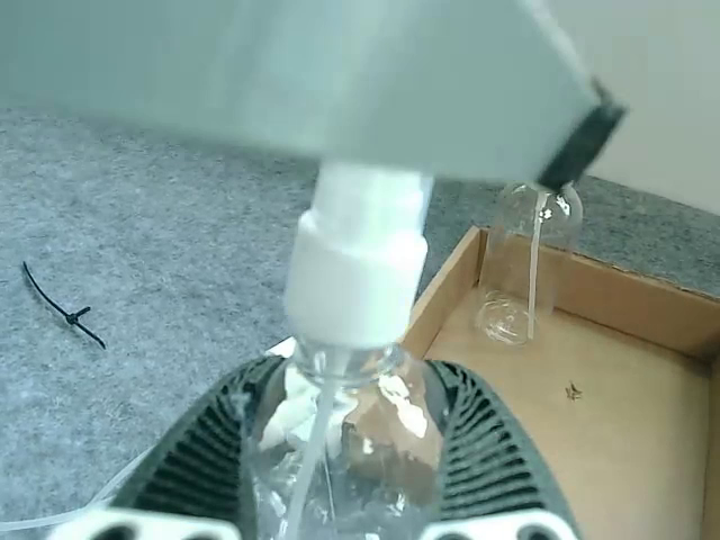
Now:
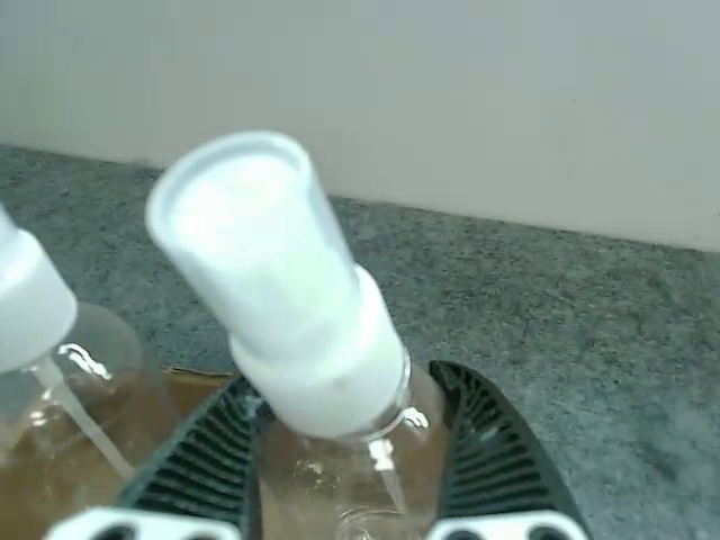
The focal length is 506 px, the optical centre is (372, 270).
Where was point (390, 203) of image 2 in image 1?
[657, 195]
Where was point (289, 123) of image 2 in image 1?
hidden
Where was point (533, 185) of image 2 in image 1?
out of view
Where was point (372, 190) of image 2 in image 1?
[645, 183]
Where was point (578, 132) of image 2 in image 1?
out of view
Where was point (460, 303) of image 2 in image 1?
[710, 269]
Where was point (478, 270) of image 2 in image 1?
out of view
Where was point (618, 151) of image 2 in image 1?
out of view
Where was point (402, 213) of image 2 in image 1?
[667, 203]
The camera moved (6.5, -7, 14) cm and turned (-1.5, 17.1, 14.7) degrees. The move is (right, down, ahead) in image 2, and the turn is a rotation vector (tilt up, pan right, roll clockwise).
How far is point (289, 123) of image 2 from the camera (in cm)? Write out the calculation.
In image 1: hidden, so can't triangulate
Estimated depth ~ 29.4 cm
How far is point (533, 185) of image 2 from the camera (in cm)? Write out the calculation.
In image 1: out of view, so can't triangulate
Estimated depth ~ 28.5 cm
